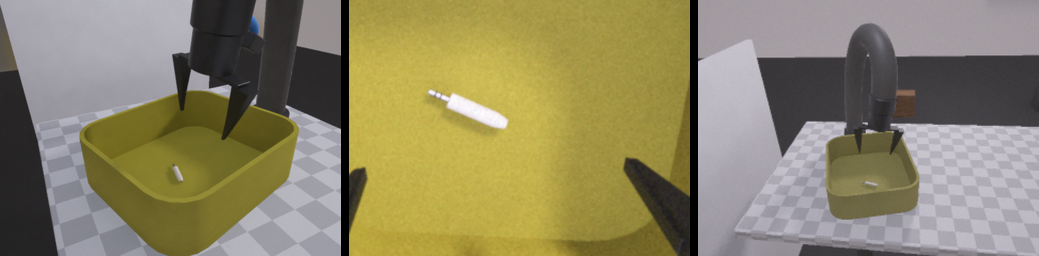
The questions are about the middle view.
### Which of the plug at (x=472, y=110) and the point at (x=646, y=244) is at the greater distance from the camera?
point at (x=646, y=244)

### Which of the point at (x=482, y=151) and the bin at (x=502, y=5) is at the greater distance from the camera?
point at (x=482, y=151)

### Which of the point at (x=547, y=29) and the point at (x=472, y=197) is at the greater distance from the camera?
point at (x=472, y=197)

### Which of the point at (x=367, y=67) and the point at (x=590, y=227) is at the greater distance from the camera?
point at (x=590, y=227)

